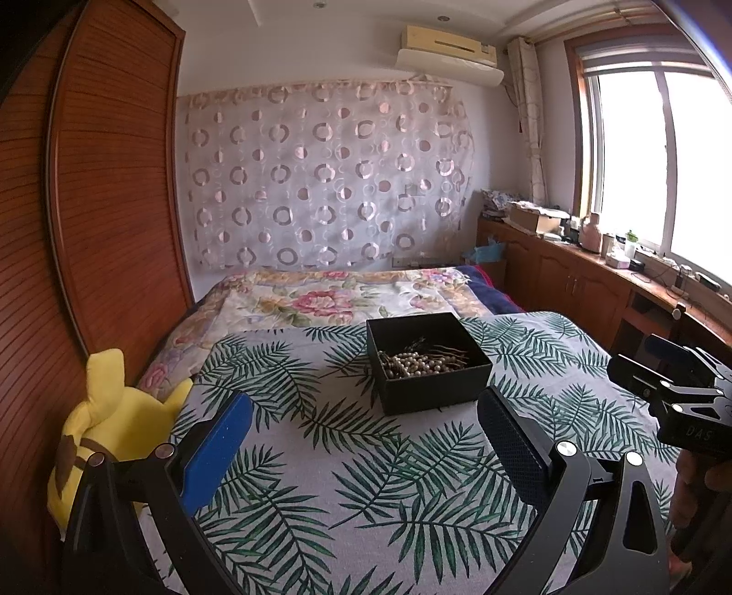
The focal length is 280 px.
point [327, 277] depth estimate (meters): 1.45
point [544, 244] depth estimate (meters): 1.47
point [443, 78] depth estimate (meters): 1.61
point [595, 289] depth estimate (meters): 1.10
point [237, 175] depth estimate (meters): 1.76
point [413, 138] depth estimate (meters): 1.82
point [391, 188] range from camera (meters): 1.99
